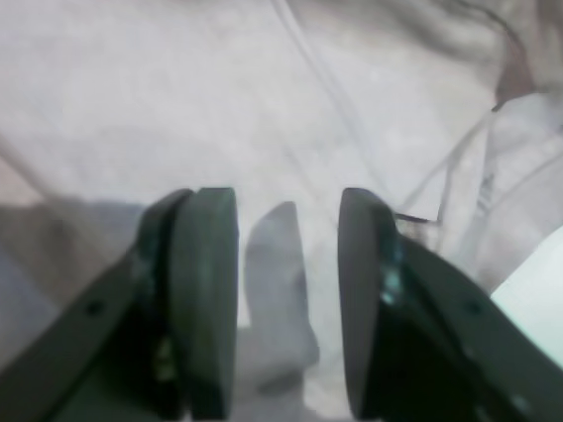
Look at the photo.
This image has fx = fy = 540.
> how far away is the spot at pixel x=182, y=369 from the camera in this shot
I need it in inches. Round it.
Approx. 3 in.
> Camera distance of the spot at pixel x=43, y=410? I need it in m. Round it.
Approx. 0.06 m.
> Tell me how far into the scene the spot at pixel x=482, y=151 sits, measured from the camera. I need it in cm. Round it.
Approx. 17 cm.
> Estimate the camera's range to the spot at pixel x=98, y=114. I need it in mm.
Approx. 139 mm.
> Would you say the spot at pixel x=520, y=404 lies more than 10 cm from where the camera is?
No.
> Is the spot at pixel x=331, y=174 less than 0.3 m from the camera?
Yes.
